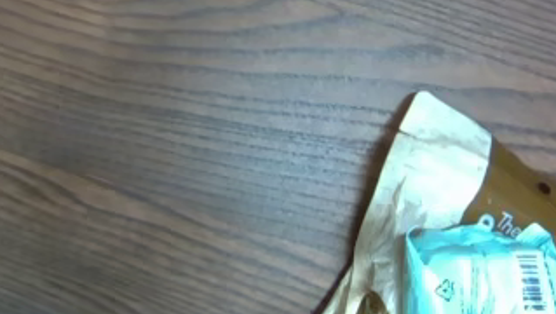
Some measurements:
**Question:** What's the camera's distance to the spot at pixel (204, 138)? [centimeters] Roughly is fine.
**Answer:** Estimated at 29 centimeters.

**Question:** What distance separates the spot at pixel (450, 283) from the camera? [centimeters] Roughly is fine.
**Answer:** About 25 centimeters.

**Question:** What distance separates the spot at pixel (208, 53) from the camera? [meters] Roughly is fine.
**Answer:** Close to 0.29 meters.

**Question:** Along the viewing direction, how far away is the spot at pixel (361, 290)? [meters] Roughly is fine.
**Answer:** Close to 0.29 meters.

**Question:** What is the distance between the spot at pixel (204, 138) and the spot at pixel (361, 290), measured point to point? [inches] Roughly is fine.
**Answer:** approx 4 inches

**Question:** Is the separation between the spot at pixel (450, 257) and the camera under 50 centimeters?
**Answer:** Yes.

